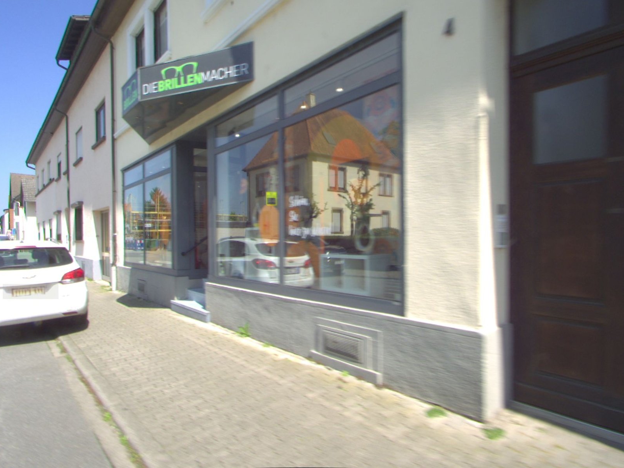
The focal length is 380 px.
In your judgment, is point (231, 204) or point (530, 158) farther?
point (231, 204)

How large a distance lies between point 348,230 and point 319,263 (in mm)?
726

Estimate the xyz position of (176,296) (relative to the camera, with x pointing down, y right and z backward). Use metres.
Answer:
(1.18, -2.66, -7.42)

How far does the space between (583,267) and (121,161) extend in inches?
428

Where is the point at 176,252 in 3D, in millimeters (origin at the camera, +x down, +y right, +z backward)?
(363, -2697, -7539)

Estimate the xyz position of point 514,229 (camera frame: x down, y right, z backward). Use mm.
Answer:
(-34, 1604, -3081)

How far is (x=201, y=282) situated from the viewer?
302 inches

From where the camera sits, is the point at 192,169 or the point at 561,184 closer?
the point at 561,184

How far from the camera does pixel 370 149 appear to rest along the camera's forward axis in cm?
471

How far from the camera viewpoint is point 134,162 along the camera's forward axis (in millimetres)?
9648

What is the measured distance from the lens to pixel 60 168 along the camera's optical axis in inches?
807

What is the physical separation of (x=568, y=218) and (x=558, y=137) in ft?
4.23

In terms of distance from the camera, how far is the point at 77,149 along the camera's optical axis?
16.0 metres

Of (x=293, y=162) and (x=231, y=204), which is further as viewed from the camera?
(x=231, y=204)

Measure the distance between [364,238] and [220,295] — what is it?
273cm

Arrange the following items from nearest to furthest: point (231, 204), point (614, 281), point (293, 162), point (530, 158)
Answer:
1. point (614, 281)
2. point (530, 158)
3. point (293, 162)
4. point (231, 204)

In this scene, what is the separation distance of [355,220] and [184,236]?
434cm

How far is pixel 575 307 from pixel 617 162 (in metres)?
0.99

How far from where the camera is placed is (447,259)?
3106 millimetres

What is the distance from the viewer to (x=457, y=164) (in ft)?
9.99

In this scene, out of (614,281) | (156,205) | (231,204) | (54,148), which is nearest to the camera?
(614,281)

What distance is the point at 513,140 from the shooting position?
3056mm

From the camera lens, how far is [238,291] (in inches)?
216
